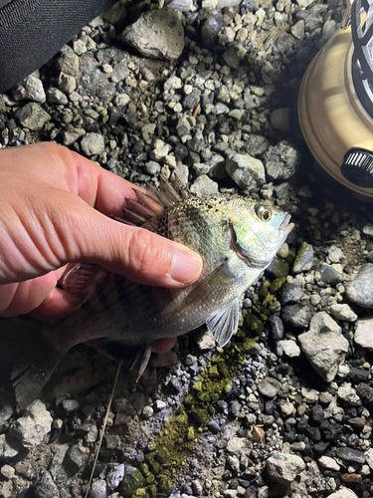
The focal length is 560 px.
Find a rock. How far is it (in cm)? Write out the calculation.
Location: (324, 346)
Edge pixels: (318, 313), (330, 381)
Size in pixels = sqrt((330 - 318)^2 + (381 - 313)^2) = 69 px
True size ≈ 4.2 cm
Depth = focal length * true size / size in pixels = 560 * 4.2 / 69 = 34.1 cm
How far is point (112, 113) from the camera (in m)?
0.38
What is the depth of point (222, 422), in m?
0.33
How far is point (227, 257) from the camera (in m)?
0.28
